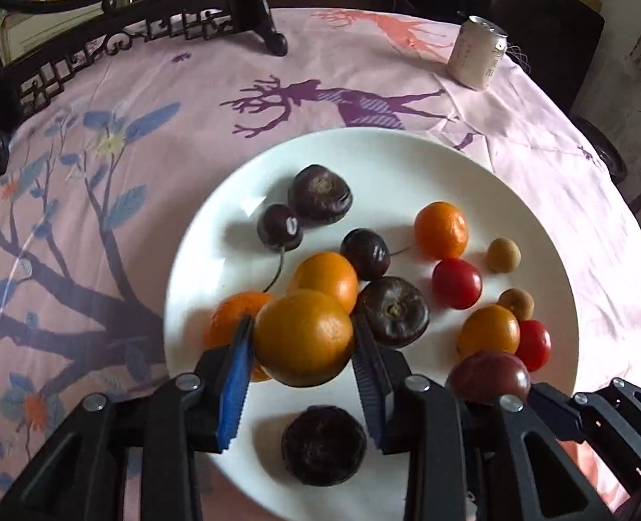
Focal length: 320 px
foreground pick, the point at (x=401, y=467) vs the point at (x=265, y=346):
The point at (x=265, y=346).
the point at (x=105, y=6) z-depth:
20.5 cm.
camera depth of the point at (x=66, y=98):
26.2 cm.
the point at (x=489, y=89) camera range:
34.4 cm.
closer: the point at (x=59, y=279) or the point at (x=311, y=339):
The point at (x=311, y=339).
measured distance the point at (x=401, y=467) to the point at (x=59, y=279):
25.2 cm.
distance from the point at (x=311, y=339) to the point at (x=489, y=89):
42.4 cm.
